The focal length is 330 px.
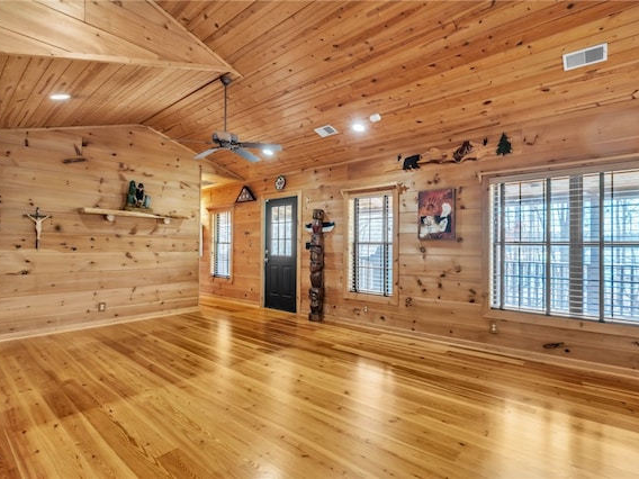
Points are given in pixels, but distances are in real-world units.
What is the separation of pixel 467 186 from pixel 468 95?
3.71 ft

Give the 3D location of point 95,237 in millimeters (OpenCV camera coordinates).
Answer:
(-3447, -25, 5307)

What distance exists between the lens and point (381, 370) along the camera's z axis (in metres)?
3.36

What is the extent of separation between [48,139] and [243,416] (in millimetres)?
4885

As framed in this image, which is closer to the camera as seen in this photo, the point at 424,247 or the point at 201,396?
the point at 201,396

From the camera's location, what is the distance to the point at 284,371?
3332 millimetres

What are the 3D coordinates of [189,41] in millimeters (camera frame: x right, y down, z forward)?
(-1326, -2042, 3492)

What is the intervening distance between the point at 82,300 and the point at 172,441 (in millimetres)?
4009

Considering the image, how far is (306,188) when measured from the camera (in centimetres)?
601

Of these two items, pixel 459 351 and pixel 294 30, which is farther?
pixel 459 351

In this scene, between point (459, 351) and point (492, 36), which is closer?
point (492, 36)

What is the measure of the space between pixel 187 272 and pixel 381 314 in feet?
12.1

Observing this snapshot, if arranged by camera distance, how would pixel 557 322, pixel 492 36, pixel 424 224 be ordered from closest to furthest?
1. pixel 492 36
2. pixel 557 322
3. pixel 424 224

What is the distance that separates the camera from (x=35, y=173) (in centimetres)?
478

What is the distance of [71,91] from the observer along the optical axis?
371cm

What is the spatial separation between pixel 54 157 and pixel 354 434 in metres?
5.44

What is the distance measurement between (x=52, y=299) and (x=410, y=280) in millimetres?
5090

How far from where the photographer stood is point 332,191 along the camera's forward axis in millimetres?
5636

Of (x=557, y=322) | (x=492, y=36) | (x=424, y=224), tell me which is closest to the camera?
(x=492, y=36)

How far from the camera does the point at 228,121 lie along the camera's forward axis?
5049 millimetres

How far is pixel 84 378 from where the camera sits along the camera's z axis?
10.5ft

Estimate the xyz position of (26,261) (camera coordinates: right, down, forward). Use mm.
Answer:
(-3957, 298, 4705)

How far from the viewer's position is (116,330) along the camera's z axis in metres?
5.05
